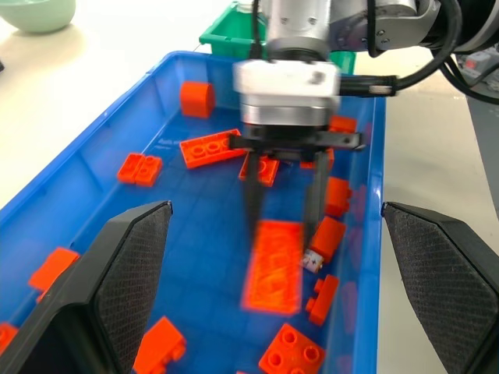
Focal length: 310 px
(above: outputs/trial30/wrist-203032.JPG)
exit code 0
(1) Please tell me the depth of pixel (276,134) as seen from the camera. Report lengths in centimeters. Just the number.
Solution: 20.5
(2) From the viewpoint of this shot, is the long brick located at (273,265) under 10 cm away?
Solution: no
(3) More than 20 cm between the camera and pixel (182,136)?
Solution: yes
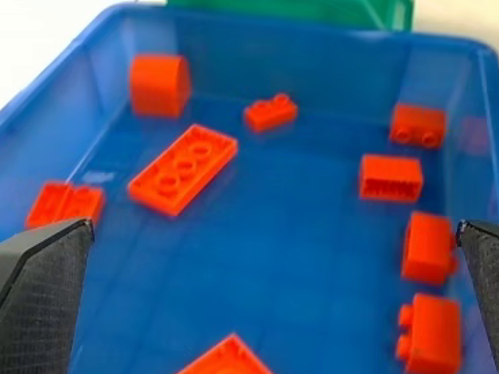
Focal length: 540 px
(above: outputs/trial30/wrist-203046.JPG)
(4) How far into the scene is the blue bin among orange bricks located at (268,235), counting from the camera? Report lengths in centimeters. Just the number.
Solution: 26.8
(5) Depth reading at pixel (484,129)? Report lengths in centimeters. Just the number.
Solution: 24.8
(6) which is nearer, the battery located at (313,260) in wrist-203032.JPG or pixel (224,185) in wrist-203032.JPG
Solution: battery located at (313,260) in wrist-203032.JPG
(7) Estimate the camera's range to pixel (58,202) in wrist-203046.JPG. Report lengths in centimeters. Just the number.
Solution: 26.8
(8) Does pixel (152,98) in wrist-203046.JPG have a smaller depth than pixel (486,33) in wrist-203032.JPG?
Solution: no
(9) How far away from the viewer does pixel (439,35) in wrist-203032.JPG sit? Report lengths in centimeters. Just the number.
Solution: 23.3
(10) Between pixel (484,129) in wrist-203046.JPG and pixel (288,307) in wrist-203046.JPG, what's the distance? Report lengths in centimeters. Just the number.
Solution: 12.2
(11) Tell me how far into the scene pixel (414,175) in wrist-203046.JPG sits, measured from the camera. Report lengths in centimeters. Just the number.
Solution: 27.7
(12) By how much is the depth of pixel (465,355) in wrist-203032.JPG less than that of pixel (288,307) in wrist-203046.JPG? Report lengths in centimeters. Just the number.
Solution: 17.6
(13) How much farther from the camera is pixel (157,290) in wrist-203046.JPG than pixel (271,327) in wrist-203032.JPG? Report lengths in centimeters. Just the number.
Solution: 4.4
